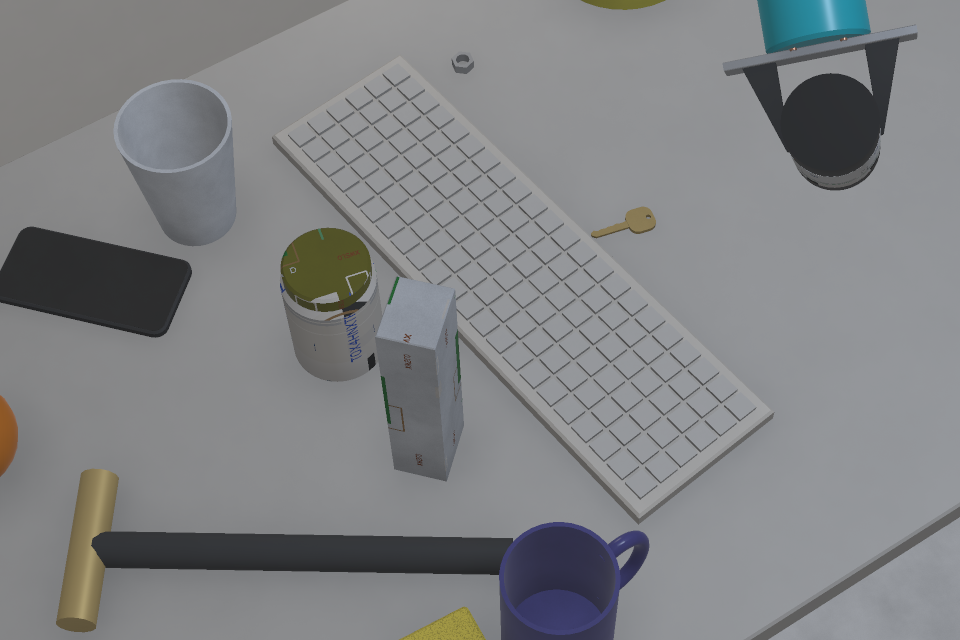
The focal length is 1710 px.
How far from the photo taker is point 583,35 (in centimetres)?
142.1

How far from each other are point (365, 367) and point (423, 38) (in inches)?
12.83

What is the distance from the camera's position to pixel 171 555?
1159 millimetres

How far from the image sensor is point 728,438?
3.957ft

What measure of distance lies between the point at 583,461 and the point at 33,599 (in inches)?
15.39

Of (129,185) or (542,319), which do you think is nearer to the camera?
(542,319)

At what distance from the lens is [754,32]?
1419 mm

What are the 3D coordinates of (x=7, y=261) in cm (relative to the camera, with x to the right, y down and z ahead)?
(-36.1, -4.5, 130.6)

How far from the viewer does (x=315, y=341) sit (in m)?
1.20

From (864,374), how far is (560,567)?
285 millimetres

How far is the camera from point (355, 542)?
1.16 m

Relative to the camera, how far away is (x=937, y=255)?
4.263ft

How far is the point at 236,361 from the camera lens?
126.4 centimetres

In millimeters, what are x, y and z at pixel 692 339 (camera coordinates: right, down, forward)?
(155, 14, 1249)

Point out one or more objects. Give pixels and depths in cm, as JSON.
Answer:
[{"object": "mug", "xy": [565, 582], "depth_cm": 114.8}, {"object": "key", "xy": [631, 223], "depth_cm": 131.7}]

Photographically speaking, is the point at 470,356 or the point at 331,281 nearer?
the point at 331,281

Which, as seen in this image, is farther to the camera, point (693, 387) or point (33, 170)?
point (33, 170)

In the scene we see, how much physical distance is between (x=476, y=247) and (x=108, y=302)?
280 millimetres
